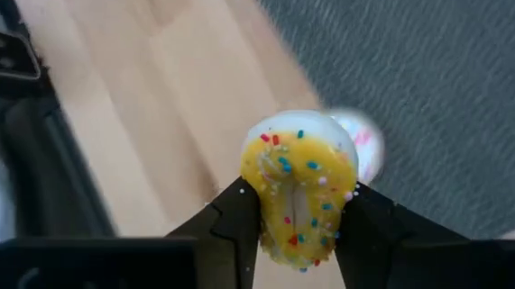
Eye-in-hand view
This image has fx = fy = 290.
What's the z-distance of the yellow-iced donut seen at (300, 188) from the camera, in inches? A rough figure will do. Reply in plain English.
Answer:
Measured from the camera, the yellow-iced donut seen at (300, 188) is 3 in away.
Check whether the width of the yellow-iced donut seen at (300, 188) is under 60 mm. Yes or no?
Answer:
yes
